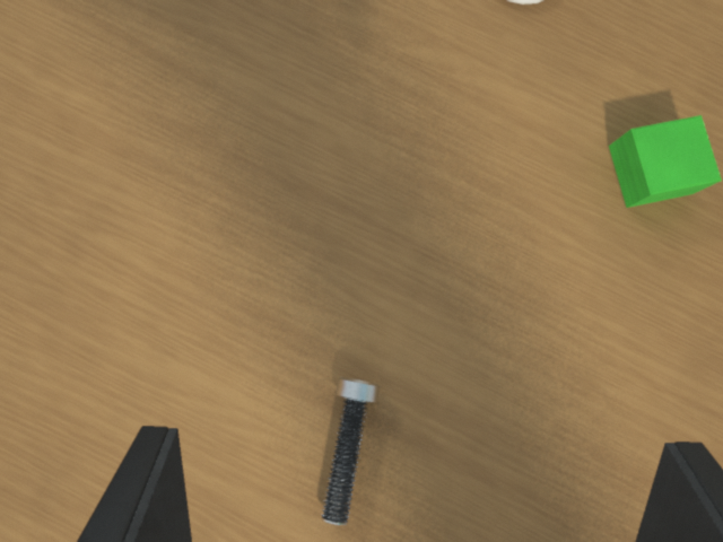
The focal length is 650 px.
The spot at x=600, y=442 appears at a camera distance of 29.7 cm.
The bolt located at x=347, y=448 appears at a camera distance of 27.5 cm.
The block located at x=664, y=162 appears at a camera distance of 29.5 cm.
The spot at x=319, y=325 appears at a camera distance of 29.6 cm.
